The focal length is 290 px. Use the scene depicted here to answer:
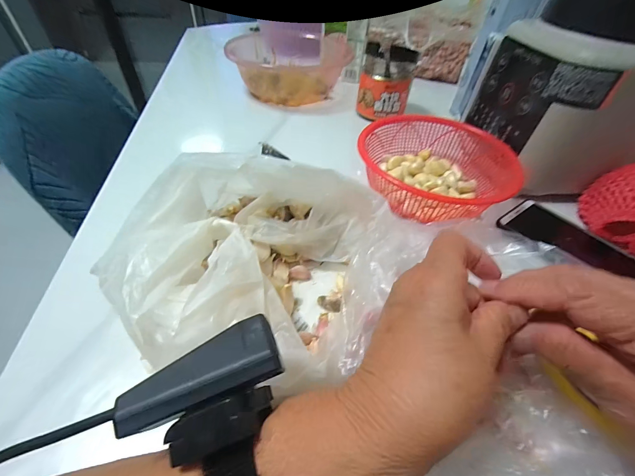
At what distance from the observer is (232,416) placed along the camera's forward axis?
11.7 centimetres

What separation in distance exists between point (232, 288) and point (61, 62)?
52.7 cm

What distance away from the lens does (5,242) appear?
5.316 ft

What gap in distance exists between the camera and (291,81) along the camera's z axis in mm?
553

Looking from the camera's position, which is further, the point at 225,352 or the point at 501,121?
the point at 501,121

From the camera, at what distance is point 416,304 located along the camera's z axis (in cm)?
14.0

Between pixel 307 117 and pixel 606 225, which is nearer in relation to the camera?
pixel 606 225

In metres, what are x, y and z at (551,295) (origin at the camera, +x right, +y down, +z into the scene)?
(0.117, 0.029, 0.146)

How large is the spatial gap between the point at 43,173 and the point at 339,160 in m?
0.39

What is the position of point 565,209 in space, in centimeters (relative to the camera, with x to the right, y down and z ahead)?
(30.0, -3.4, 35.3)

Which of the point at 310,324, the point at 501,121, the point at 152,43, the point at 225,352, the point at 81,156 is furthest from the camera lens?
the point at 152,43

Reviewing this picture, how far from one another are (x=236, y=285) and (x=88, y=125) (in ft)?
1.60

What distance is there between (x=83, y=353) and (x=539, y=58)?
49.1cm

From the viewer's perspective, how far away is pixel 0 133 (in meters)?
0.34

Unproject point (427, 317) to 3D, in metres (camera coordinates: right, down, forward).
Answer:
(0.050, 0.036, 0.133)

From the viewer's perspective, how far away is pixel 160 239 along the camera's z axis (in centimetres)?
20.2

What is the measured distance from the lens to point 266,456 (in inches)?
4.56

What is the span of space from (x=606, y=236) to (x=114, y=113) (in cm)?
76.7

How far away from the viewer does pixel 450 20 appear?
690mm

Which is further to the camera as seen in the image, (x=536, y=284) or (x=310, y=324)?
(x=310, y=324)

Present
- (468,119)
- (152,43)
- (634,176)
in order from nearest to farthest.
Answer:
(634,176) → (468,119) → (152,43)

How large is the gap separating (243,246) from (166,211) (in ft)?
0.24

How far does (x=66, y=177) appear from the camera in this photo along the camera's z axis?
413 millimetres
